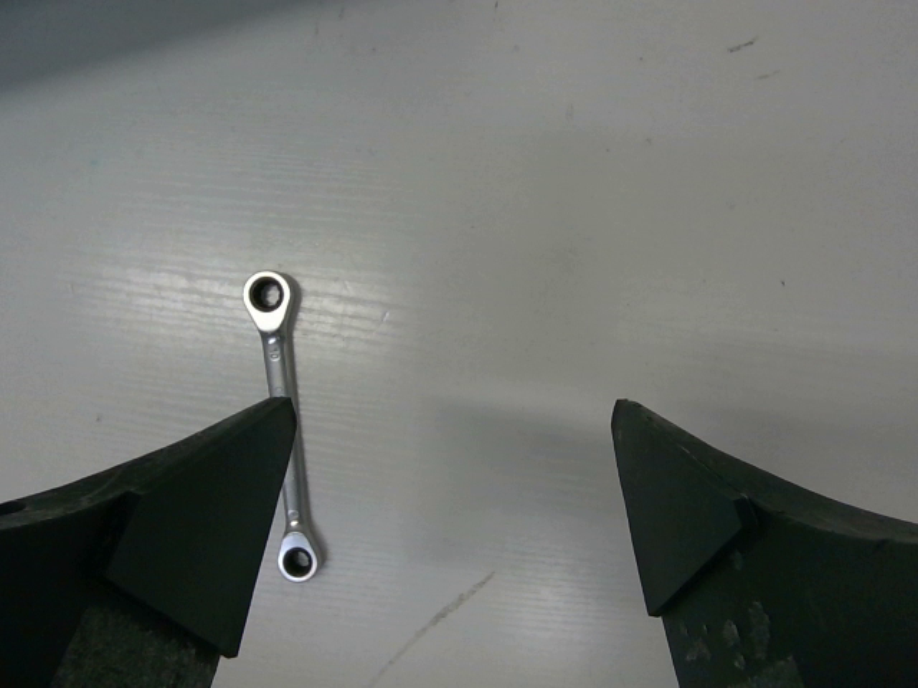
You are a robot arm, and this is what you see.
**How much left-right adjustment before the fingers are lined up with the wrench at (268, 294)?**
8.6 cm to the left

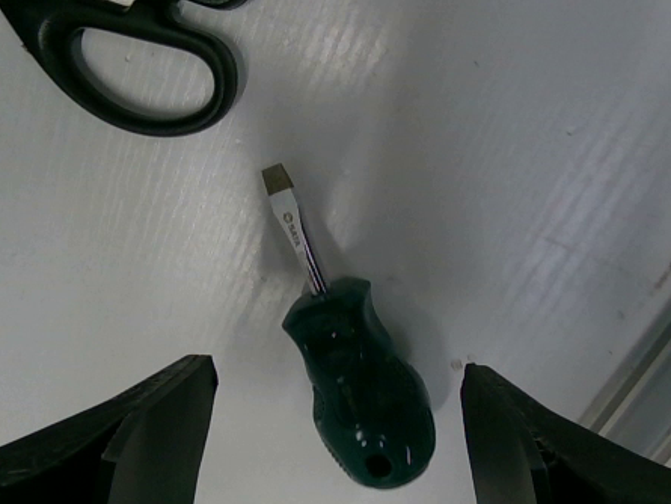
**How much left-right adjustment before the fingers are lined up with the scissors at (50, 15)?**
7.1 cm to the left

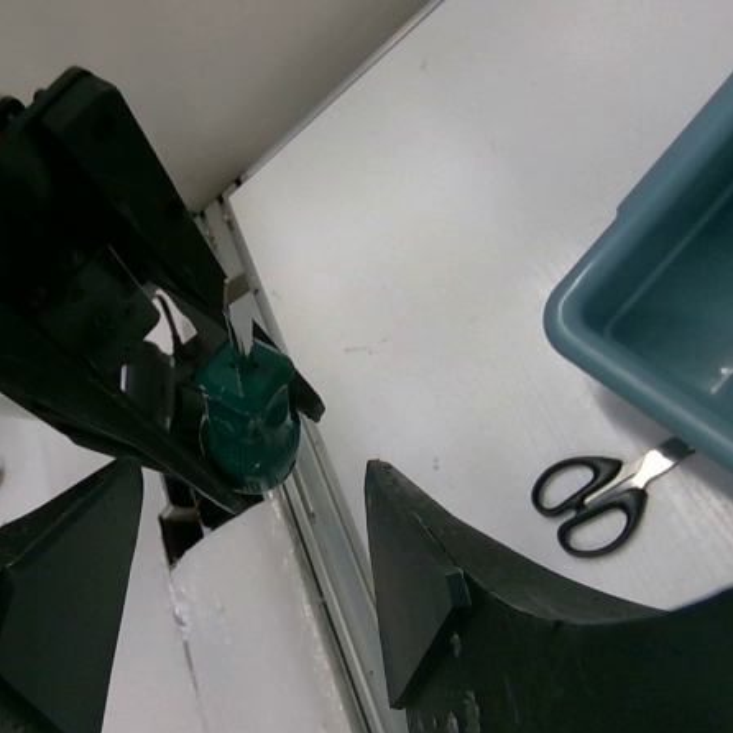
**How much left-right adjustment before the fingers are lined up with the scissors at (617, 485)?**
22.2 cm to the right

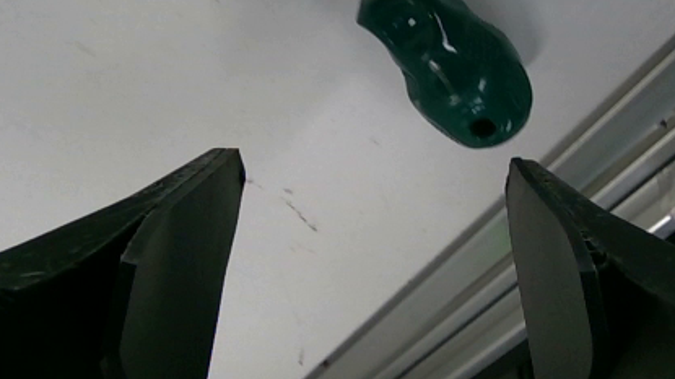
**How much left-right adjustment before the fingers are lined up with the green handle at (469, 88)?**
2.6 cm to the right

